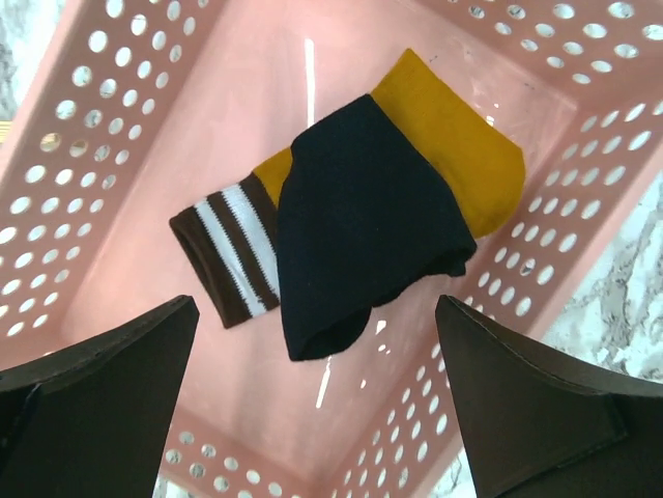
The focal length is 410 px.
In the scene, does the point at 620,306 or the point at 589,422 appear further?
the point at 620,306

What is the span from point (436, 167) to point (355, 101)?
4.9 centimetres

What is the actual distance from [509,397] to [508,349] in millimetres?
11

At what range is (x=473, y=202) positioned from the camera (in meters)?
0.19

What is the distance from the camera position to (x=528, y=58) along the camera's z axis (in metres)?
0.20

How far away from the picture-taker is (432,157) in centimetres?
19.1

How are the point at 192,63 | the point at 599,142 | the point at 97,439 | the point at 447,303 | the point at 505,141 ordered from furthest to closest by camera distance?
the point at 192,63, the point at 505,141, the point at 599,142, the point at 447,303, the point at 97,439

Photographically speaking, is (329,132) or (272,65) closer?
(329,132)

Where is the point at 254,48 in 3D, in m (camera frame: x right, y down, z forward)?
(-0.044, -0.111, 0.218)

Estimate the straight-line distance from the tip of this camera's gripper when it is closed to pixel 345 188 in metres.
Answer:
0.06

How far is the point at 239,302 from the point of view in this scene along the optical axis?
23.3 centimetres

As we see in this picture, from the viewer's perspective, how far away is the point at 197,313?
0.505 feet

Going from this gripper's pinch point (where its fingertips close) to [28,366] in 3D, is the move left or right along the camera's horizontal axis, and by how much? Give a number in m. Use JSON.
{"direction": "left", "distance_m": 0.058}

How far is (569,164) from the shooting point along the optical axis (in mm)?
190

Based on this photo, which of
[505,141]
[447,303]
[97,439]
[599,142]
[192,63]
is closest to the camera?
[97,439]

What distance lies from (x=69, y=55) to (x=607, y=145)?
21.6 cm

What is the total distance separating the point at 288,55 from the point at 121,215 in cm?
13.1

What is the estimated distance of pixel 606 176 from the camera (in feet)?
0.51

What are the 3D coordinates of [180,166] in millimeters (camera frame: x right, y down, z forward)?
(-87, -49, 229)

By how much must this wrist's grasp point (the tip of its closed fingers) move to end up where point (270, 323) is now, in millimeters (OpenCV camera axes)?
(-31, 22, 89)

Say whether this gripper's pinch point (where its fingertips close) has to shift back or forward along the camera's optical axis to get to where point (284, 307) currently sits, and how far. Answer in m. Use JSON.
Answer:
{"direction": "forward", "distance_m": 0.048}

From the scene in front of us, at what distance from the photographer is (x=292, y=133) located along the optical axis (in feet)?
0.73

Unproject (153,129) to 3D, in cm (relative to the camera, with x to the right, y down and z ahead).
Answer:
(-9.9, -6.8, 22.0)

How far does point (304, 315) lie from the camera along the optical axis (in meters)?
0.18

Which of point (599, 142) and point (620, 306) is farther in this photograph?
point (620, 306)

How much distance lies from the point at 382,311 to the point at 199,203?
0.12 meters

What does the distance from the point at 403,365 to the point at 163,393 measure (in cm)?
14.9
